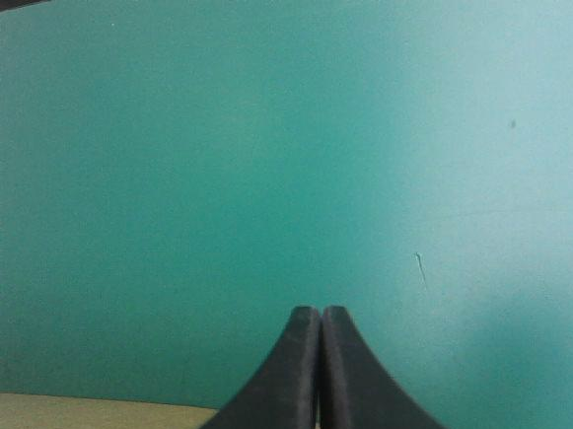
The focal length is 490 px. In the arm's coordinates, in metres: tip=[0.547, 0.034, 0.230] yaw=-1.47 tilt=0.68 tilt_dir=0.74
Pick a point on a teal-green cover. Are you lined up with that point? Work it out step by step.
Teal-green cover: at (220, 165)
Where the gripper would land if lowered straight down: (441, 320)
Offset right in the picture ≈ -0.147 m
Offset up in the picture ≈ 0.099 m
Picture right, in the arm's axes = (cos(yaw), sin(yaw)) = (cos(-1.47), sin(-1.47)) = (0.101, -0.995)
Picture up, in the arm's axes = (-sin(yaw), cos(yaw)) = (0.995, 0.101)
Move = offset right × picture right + offset up × picture up = -0.147 × (0.101, -0.995) + 0.099 × (0.995, 0.101) = (0.084, 0.156) m
New position = tip + move = (0.547, 0.034) + (0.084, 0.156) = (0.631, 0.190) m
Length of the move = √(0.084² + 0.156²) = 0.177 m
Lined up (within 0.02 m)? 0.177 ≥ 0.02, so no
